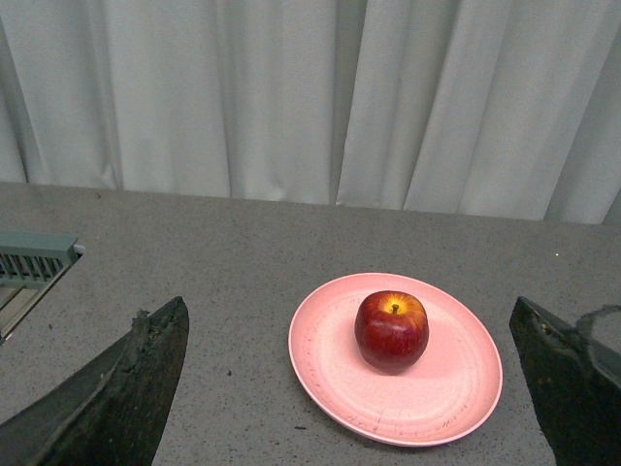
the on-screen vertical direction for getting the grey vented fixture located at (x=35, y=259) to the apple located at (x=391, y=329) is down
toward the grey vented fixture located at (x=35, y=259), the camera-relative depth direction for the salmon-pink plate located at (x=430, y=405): farther
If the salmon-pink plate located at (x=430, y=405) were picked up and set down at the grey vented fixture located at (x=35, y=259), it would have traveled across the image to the left.
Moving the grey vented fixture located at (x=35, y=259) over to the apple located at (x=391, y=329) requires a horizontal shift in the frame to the right.
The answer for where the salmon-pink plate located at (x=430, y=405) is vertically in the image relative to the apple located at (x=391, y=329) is down.
